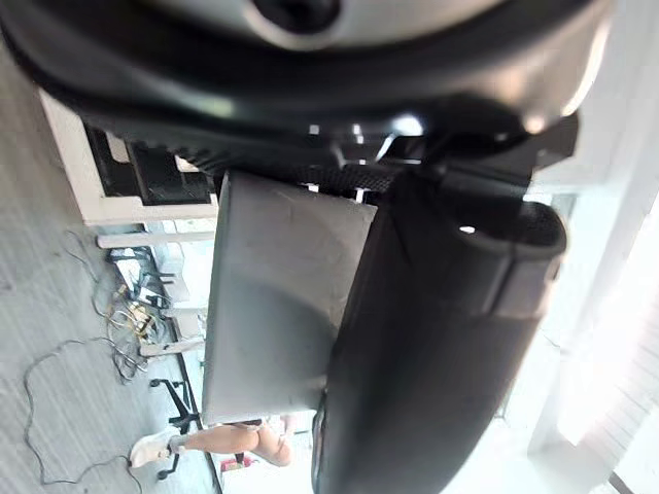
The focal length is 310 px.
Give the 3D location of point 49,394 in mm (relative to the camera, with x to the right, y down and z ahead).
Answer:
(-1087, 503, 1143)

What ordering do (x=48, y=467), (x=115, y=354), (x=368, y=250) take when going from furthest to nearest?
(x=115, y=354) > (x=48, y=467) > (x=368, y=250)

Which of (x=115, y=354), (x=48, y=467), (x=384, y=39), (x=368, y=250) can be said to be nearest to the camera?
(x=384, y=39)

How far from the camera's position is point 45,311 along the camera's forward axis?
1.179 m

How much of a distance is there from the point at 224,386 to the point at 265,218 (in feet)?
0.139

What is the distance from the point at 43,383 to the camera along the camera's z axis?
44.15 inches

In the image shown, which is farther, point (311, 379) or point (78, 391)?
point (78, 391)

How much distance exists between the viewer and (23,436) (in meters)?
0.995

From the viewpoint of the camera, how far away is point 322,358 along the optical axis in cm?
8.0

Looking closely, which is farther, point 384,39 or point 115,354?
point 115,354

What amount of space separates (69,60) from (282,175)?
0.044 meters

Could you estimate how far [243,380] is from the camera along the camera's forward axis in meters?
0.077

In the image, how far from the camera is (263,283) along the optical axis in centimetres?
7.5

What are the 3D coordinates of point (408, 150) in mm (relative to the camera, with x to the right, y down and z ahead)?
(11, -19, 56)

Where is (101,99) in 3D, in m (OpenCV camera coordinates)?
(-0.048, -0.032, 0.062)

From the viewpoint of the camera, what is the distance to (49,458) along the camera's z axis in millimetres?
1093

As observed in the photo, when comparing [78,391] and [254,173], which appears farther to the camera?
[78,391]

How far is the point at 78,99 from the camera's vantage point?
0.064m

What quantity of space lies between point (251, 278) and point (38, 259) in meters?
1.577

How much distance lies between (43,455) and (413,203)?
162.8 cm

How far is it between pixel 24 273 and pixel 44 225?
0.751 feet

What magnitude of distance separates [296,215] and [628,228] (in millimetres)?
2212

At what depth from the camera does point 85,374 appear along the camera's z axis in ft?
4.473
